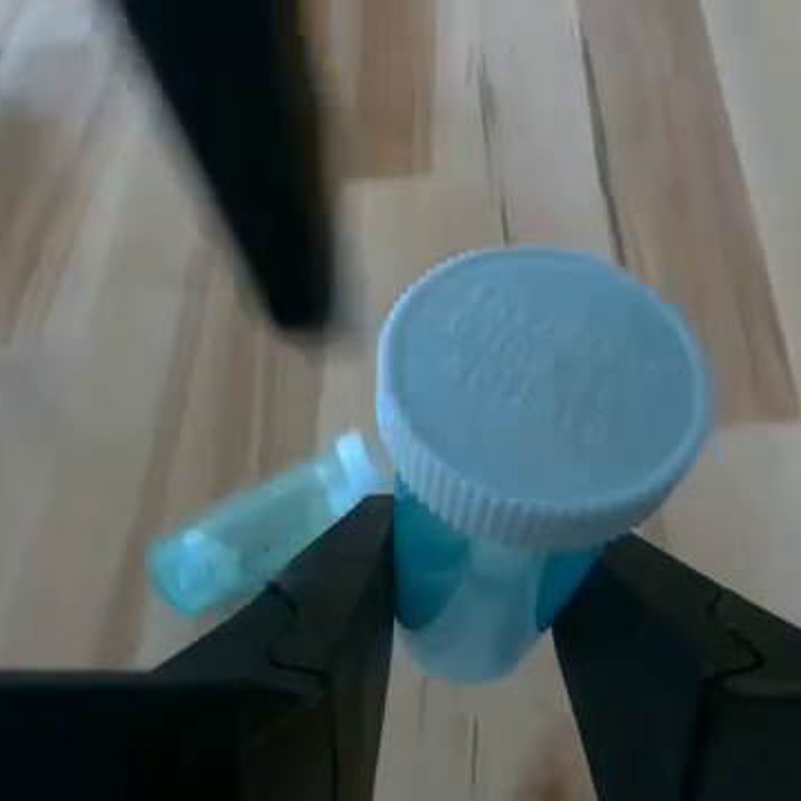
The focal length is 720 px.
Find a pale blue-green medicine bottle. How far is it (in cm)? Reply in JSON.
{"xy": [541, 374], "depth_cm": 6.4}
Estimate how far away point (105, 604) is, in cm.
20.0
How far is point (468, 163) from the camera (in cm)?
24.9
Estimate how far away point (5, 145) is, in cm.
30.6
